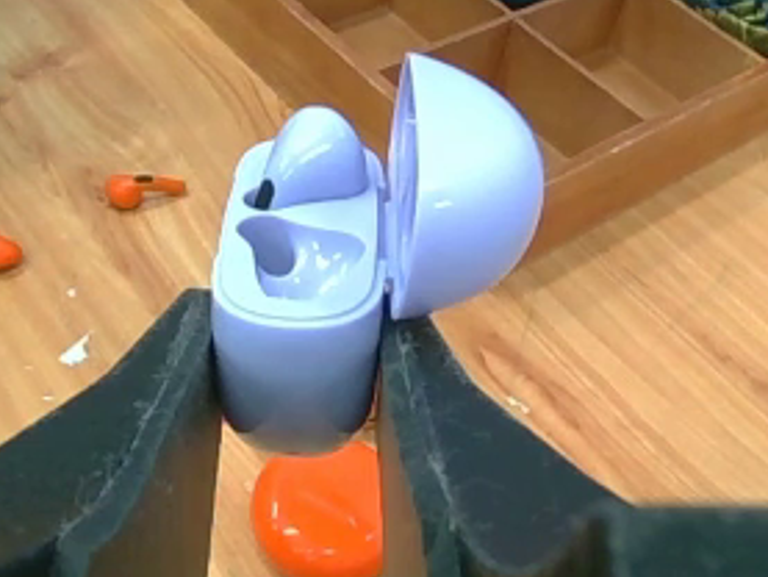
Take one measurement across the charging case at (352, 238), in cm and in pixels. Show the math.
Physical size: about 4.6 cm
Edges: (220, 376), (493, 92)
Apparent size = sqrt((493 - 220)^2 + (376 - 92)^2) = 394 px
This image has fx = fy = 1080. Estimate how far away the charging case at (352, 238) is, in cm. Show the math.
Distance = focal length * physical size / apparent size = 1080 * 4.6 / 394 = 12.6 cm
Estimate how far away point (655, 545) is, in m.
0.034
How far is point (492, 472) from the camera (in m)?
0.085
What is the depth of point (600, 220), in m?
0.466
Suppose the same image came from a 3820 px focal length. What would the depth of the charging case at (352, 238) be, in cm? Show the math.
Distance = focal length * physical size / apparent size = 3820 * 4.6 / 394 = 44.6 cm
